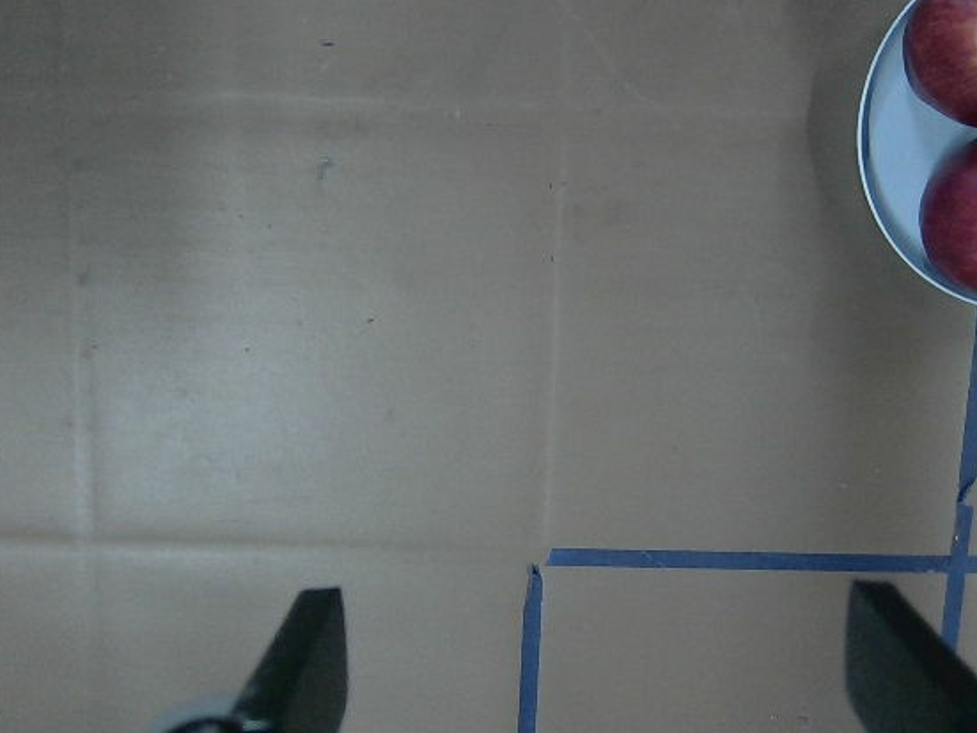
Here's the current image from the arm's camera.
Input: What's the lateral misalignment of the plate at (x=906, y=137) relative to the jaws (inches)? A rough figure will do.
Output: right 7 inches
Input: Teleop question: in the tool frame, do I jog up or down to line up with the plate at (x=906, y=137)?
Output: up
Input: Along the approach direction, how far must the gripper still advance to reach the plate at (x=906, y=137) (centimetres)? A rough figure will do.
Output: ~27 centimetres
